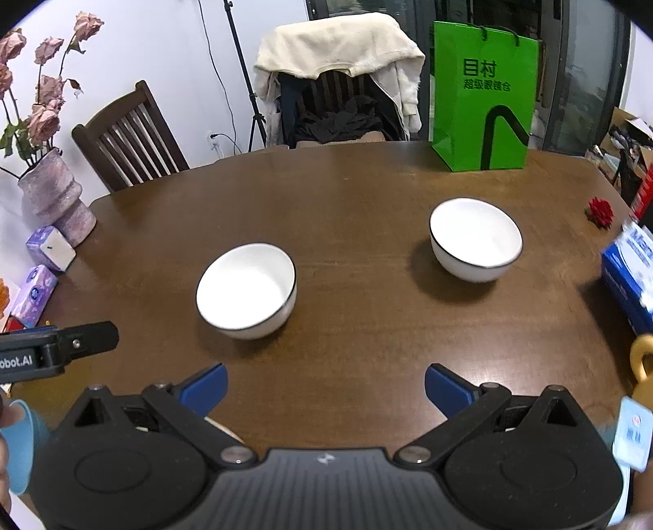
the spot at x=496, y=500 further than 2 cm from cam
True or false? True
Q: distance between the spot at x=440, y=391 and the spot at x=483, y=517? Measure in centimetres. 8.0 cm
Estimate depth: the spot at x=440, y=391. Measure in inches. 4.4 in
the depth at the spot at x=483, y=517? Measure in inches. 1.4 in
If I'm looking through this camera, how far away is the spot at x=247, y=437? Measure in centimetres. 28.1 cm
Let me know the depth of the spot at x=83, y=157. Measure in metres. 0.635 m
